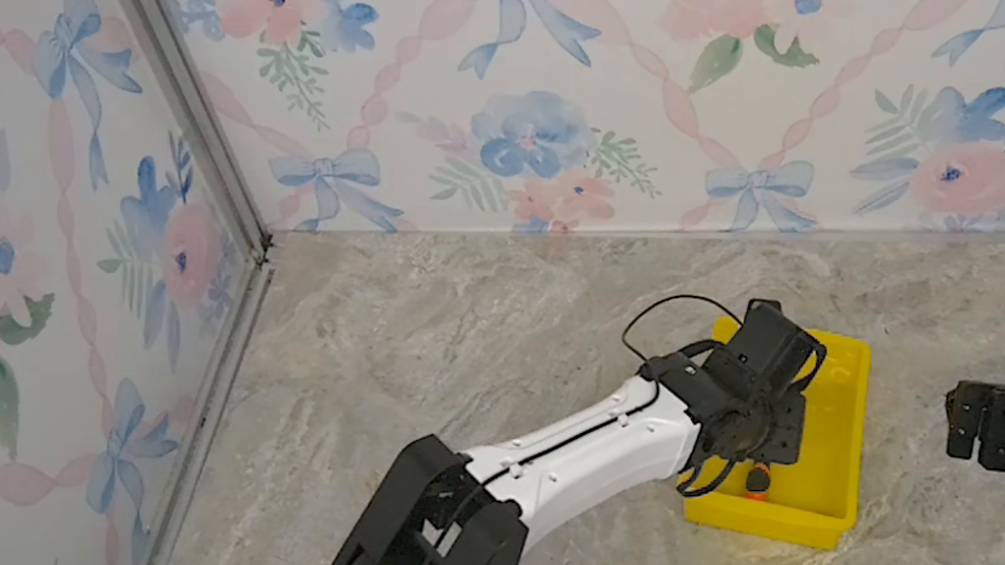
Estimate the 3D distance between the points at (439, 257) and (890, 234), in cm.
61.2
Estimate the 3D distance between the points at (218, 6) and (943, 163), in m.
0.886
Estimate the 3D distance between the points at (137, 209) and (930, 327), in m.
0.930
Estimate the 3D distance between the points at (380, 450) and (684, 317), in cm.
40.2
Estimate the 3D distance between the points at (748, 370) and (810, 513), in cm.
25.0
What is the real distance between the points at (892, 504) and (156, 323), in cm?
85.2
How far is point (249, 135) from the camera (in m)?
1.134
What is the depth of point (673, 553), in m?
0.948
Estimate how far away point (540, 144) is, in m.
1.149
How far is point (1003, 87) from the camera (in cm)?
109.1
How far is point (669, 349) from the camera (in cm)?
110.5
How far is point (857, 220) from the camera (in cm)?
124.4
